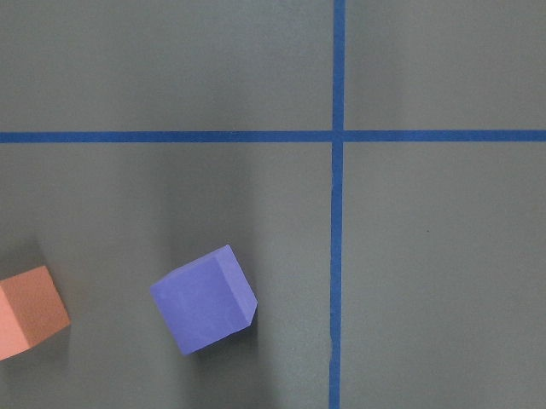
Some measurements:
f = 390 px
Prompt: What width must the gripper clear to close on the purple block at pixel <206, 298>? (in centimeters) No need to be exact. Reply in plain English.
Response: A gripper closing on the purple block at pixel <206, 298> needs an opening of about 8cm.

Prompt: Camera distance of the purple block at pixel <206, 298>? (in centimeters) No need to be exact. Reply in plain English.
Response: Looking through the camera, the purple block at pixel <206, 298> is about 31cm away.

